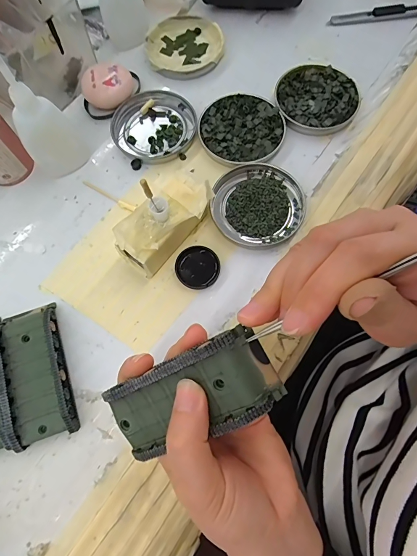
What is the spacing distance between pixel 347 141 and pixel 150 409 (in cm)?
28.8

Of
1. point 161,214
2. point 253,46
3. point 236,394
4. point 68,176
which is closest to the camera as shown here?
point 236,394

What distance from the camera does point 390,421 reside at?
277 mm

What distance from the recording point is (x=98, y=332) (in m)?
0.263

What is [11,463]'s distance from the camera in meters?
0.236

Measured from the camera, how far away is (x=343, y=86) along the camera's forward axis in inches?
12.66

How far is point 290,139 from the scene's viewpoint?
12.22 inches

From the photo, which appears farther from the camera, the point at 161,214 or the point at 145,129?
the point at 145,129

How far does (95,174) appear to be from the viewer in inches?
12.16

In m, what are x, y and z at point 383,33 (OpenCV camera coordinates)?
(0.187, -0.262, 0.358)

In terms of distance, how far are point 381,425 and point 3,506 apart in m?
0.291

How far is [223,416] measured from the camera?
0.560 ft

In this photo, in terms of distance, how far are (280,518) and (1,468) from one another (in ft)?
0.631

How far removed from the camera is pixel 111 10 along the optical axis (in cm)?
32.6

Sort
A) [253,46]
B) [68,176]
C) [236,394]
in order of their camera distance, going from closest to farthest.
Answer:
[236,394] < [68,176] < [253,46]

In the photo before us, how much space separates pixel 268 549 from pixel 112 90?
0.371m

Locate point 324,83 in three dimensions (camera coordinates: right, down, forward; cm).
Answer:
(11.4, -19.0, 32.7)

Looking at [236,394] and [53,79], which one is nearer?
[236,394]

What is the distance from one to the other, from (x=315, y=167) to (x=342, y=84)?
9.2 centimetres

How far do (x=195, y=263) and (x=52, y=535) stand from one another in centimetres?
21.3

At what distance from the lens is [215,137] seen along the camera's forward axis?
12.18 inches

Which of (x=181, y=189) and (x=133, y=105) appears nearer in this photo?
(x=181, y=189)

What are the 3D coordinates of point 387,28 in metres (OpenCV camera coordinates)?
(0.193, -0.269, 0.359)
